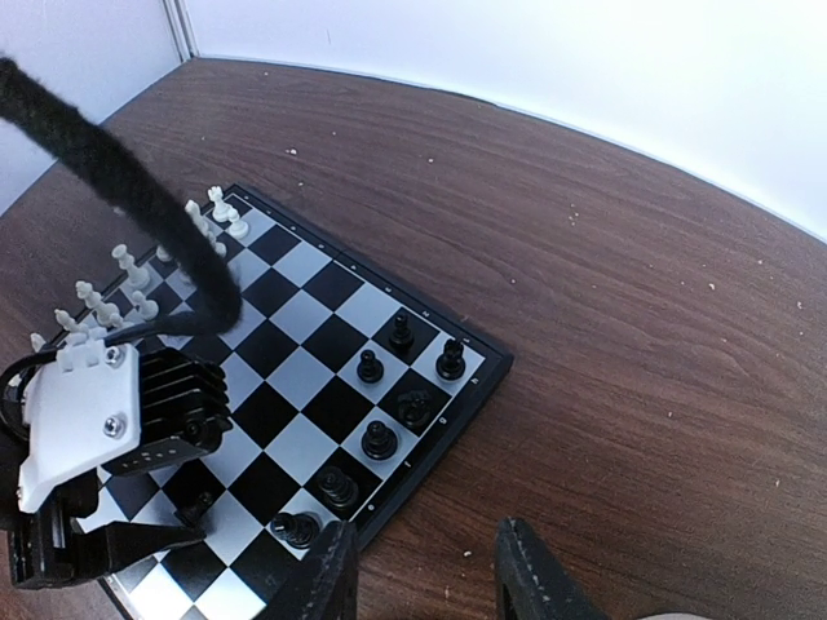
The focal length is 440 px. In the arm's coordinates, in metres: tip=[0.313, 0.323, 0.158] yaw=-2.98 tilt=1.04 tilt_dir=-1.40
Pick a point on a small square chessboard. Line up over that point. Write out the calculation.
Small square chessboard: at (319, 306)
Spot straight below the gripper: (429, 565)
Gap right in the image ≈ -0.069 m
Gap up in the image ≈ 0.158 m
Image right, in the arm's axes = (cos(yaw), sin(yaw)) = (cos(-2.98), sin(-2.98)) = (-0.987, -0.161)
Image up, in the arm's axes = (-sin(yaw), cos(yaw)) = (0.161, -0.987)
Move = gap right × image right + gap up × image up = -0.069 × (-0.987, -0.161) + 0.158 × (0.161, -0.987) = (0.094, -0.145) m
Goal = tip + move = (0.313, 0.323) + (0.094, -0.145) = (0.407, 0.178) m
Distance to move = √(0.094² + (-0.145)²) = 0.173 m
Lined up before the move (within 0.02 m)? 0.173 ≥ 0.02, so no
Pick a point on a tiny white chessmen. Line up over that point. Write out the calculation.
Tiny white chessmen: at (138, 274)
Spot straight below the gripper: (429, 565)
Gap right in the image ≈ -0.218 m
Gap up in the image ≈ 0.180 m
Image right, in the arm's axes = (cos(yaw), sin(yaw)) = (cos(-2.98), sin(-2.98)) = (-0.987, -0.161)
Image up, in the arm's axes = (-sin(yaw), cos(yaw)) = (0.161, -0.987)
Move = gap right × image right + gap up × image up = -0.218 × (-0.987, -0.161) + 0.180 × (0.161, -0.987) = (0.244, -0.143) m
Goal = tip + move = (0.313, 0.323) + (0.244, -0.143) = (0.557, 0.180) m
Distance to move = √(0.244² + (-0.143)²) = 0.283 m
Lined up before the move (within 0.02 m)? 0.283 ≥ 0.02, so no
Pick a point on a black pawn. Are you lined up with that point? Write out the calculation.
Black pawn: at (380, 439)
Spot straight below the gripper: (429, 565)
Gap right in the image ≈ -0.024 m
Gap up in the image ≈ 0.065 m
Image right, in the arm's axes = (cos(yaw), sin(yaw)) = (cos(-2.98), sin(-2.98)) = (-0.987, -0.161)
Image up, in the arm's axes = (-sin(yaw), cos(yaw)) = (0.161, -0.987)
Move = gap right × image right + gap up × image up = -0.024 × (-0.987, -0.161) + 0.065 × (0.161, -0.987) = (0.034, -0.060) m
Goal = tip + move = (0.313, 0.323) + (0.034, -0.060) = (0.347, 0.263) m
Distance to move = √(0.034² + (-0.060)²) = 0.069 m
Lined up (within 0.02 m)? 0.069 ≥ 0.02, so no
